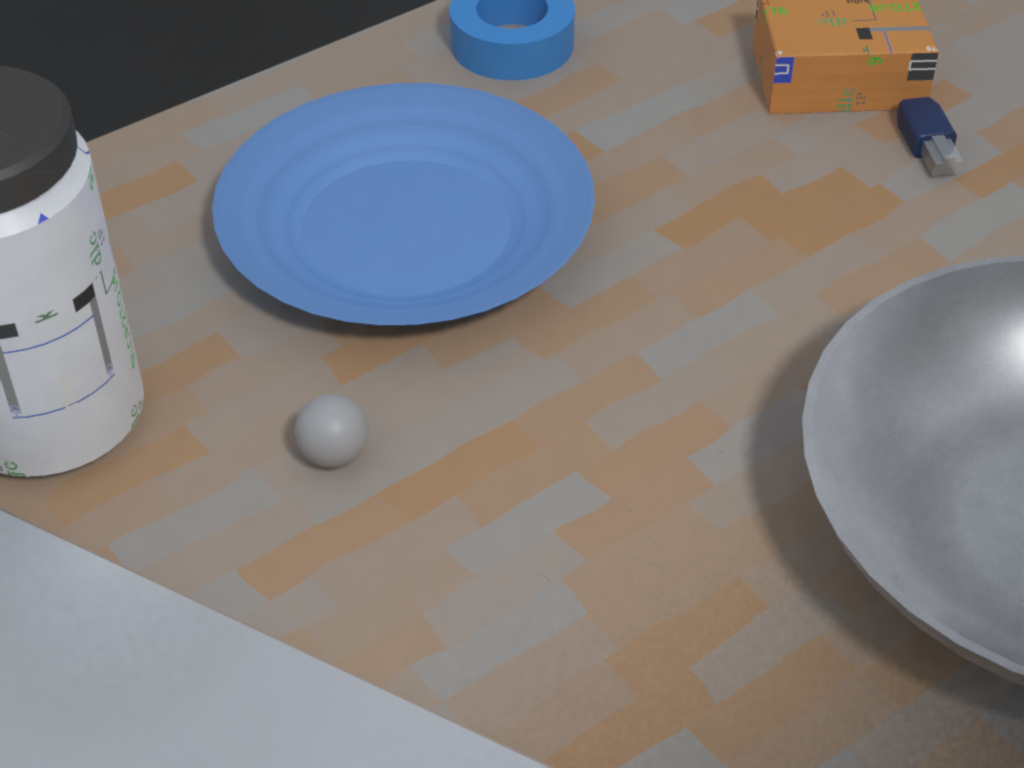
Quick check: how far is the plug at pixel x=929, y=134 from the ball at pixel x=331, y=430? (in mm) 289
Please tell me the depth of the plug at pixel x=929, y=134 as seen from the camera. (in mm) 690
Is the distance from the camera to the ball at pixel x=331, y=430 smaller than the distance from the camera to the plate at pixel x=403, y=203? (yes/no) Yes.
Tell me the depth offset from pixel x=93, y=585 to pixel x=952, y=189. (in mm) 155
How much distance separates the camera from pixel x=726, y=574? (in mm) 546
Need depth of pixel x=855, y=653 from the camera. (in mm) 524
Please tell me the depth of pixel x=605, y=386 as seen from the camera. (in mm) 607
need distance the plate at pixel x=403, y=203 to pixel x=93, y=585
(in mm) 216
